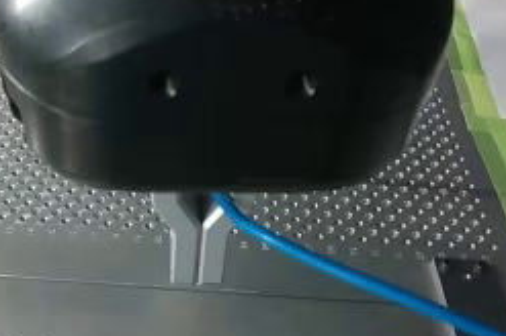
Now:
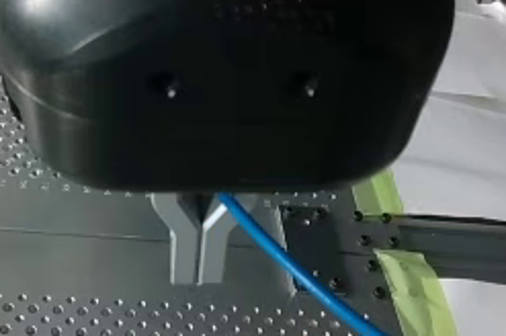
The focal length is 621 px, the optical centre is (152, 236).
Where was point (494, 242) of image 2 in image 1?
out of view
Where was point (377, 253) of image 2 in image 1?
out of view
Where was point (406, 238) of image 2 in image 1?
out of view
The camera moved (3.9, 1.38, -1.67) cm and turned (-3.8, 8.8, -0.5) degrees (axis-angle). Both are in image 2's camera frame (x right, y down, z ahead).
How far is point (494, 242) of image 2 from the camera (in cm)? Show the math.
Match in image 1: out of view, so can't triangulate
Depth ≈ 63.4 cm
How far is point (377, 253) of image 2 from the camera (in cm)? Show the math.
Match in image 1: out of view, so can't triangulate
Depth ≈ 59.9 cm
